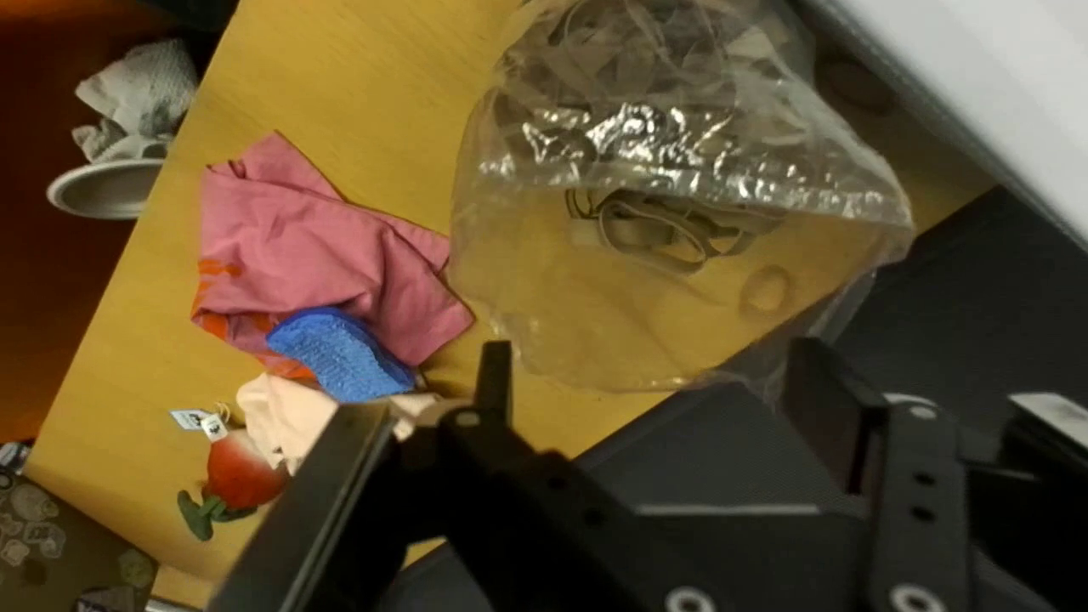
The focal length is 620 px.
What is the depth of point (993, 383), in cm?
41.5
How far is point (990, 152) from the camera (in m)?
0.25
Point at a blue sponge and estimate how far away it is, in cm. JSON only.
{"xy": [319, 337], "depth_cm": 45.4}
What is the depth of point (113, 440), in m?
0.71
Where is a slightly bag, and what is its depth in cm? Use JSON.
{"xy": [598, 160], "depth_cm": 17.8}
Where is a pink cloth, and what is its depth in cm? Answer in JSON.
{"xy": [300, 252], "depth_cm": 46.8}
